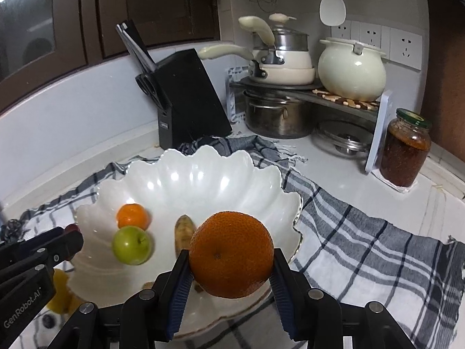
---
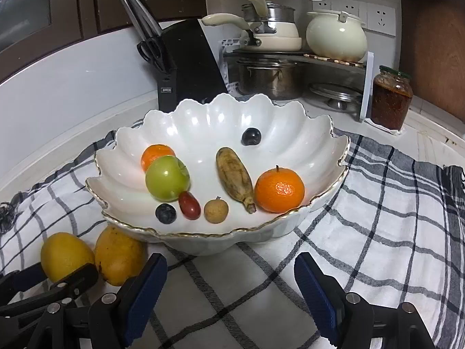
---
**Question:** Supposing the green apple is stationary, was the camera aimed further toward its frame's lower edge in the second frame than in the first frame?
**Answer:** Yes.

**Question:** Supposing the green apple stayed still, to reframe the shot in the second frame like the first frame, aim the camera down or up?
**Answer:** Up.

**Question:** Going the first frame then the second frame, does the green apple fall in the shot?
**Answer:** No.

